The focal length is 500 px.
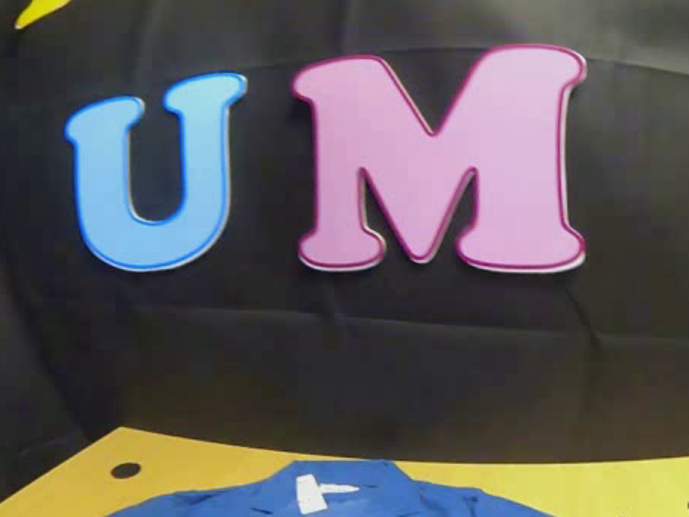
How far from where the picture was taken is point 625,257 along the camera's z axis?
542 millimetres

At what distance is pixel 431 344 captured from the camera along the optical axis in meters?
0.623

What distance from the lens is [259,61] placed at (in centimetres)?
65.0

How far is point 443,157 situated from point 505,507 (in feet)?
1.619

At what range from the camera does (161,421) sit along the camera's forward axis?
0.798 meters

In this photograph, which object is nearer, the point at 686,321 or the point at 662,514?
the point at 662,514

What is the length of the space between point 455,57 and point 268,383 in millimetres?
580

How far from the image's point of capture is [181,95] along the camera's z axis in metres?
0.674

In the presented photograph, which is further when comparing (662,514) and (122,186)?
(122,186)

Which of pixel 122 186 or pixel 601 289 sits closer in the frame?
pixel 601 289

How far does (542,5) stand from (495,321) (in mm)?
509

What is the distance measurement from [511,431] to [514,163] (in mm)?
416

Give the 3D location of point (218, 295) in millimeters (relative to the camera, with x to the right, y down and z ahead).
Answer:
(-187, 56, 697)

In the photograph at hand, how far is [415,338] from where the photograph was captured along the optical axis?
628 mm

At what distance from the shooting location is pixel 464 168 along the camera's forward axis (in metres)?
0.580

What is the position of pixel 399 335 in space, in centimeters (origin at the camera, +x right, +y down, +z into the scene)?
(7.1, 11.5, 63.3)

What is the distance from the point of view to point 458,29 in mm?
582

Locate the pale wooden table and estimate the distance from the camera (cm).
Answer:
(663,496), 45.5 cm
